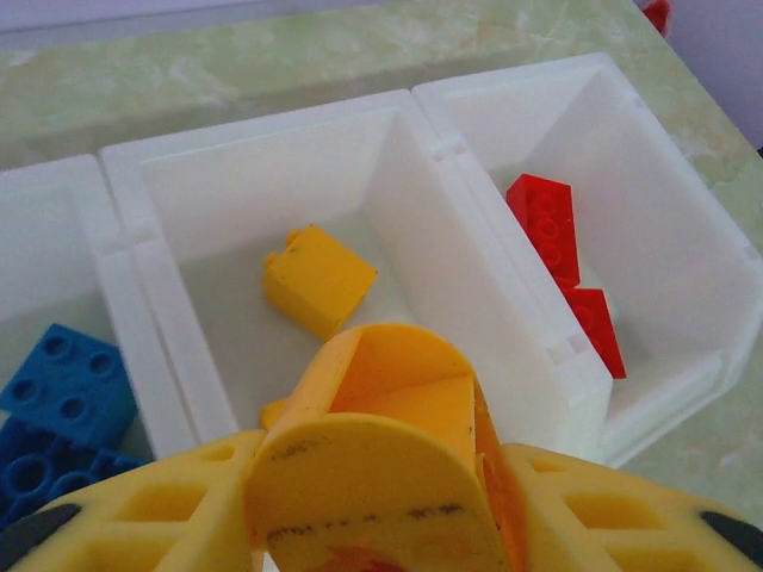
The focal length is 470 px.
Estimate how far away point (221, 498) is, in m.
0.07
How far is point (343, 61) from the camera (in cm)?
30.2
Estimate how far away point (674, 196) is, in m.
0.23
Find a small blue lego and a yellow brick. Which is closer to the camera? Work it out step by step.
Small blue lego: at (69, 387), depth ≈ 15.7 cm
Yellow brick: at (316, 280), depth ≈ 20.1 cm
Comparison: 15.7 < 20.1
Answer: small blue lego
